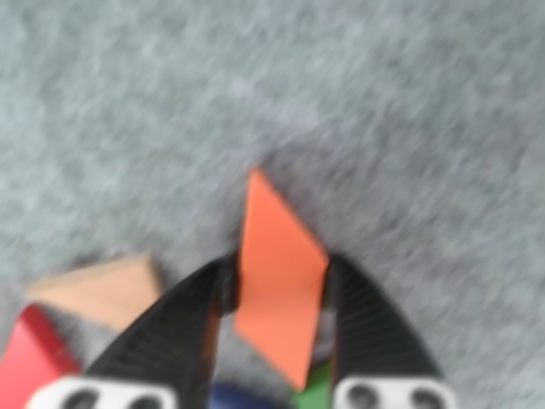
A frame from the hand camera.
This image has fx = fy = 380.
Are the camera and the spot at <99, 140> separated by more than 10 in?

Nope

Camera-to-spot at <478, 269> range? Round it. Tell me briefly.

Estimated at 5 in.

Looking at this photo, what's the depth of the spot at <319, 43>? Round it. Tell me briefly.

The depth is 4 in.

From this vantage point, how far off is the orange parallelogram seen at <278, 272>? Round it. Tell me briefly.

Somewhere near 4 in.

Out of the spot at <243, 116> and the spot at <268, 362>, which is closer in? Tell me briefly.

The spot at <243, 116>, by the look of it.

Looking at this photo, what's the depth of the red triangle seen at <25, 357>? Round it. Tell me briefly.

That's 5 in.

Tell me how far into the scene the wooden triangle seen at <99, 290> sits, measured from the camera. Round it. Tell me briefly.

Its depth is about 4 in.

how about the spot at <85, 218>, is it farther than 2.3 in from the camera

Yep

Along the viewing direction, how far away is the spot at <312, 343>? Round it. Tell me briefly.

Roughly 5 in.

